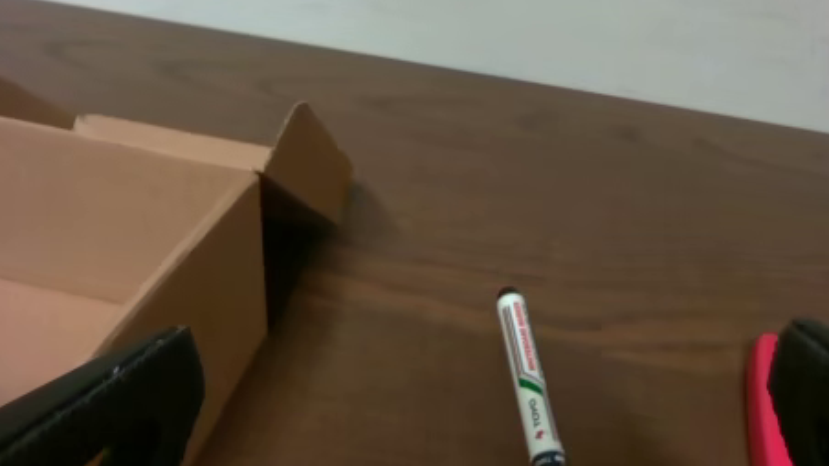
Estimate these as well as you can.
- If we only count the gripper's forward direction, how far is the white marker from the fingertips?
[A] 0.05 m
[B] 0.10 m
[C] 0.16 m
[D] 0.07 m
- [B] 0.10 m
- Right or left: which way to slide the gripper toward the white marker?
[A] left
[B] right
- [B] right
